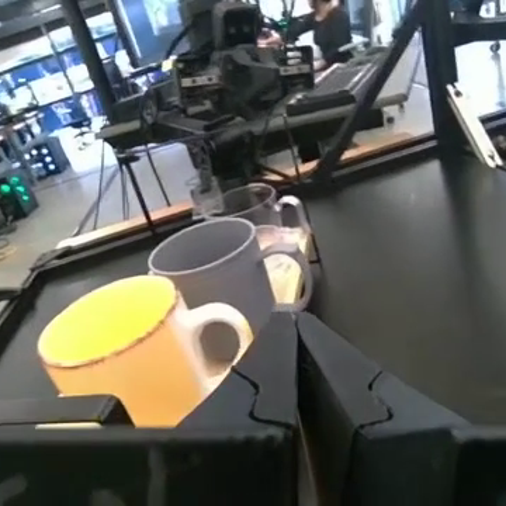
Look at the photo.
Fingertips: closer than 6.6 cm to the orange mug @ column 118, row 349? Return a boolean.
false
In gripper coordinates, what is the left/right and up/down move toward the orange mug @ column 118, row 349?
left 7.7 cm / down 6.4 cm
